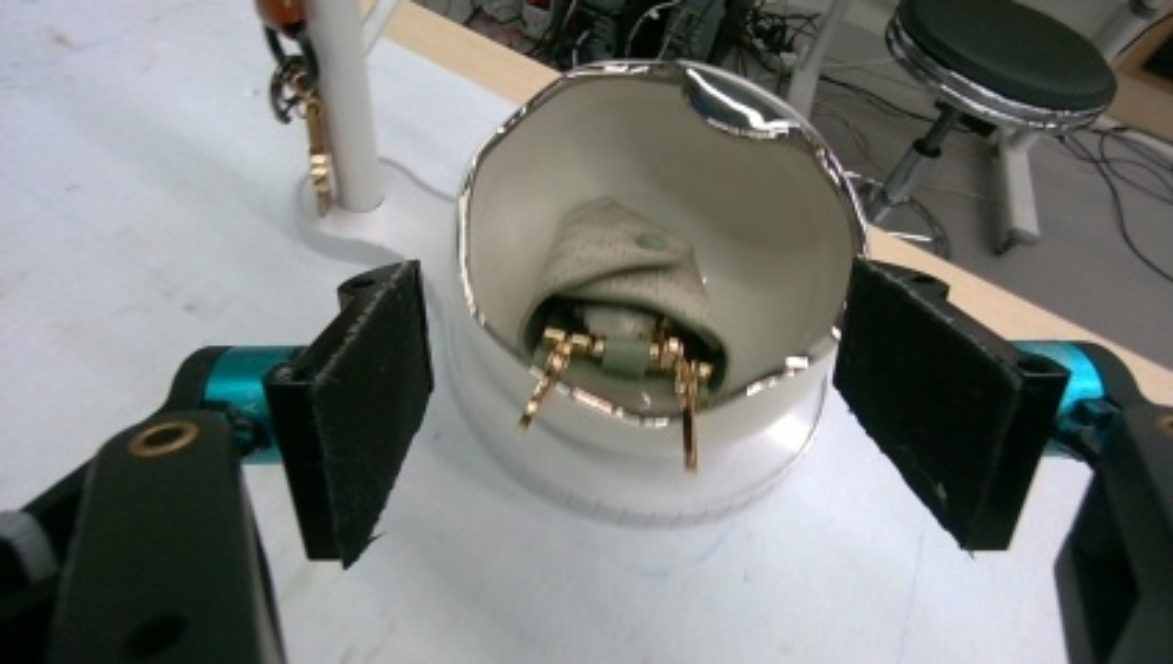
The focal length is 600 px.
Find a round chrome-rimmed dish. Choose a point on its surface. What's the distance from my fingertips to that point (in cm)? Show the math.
Where the fingertips would meet: at (633, 366), depth ≈ 11.2 cm
Round chrome-rimmed dish: at (665, 136), depth ≈ 22.3 cm
Ahead = object depth − fingertip depth = 22.3 − 11.2 = 11.1 cm
Right of the fingertips ≈ 2.1 cm
Down from the fingertips ≈ -7.9 cm
Total distance = √(ahead² + right² + down²) = √(11.1² + 2.1² + (-7.9)²) = 13.8 cm
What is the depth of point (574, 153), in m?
0.23
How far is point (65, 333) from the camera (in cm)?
22.7
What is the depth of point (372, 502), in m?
0.09
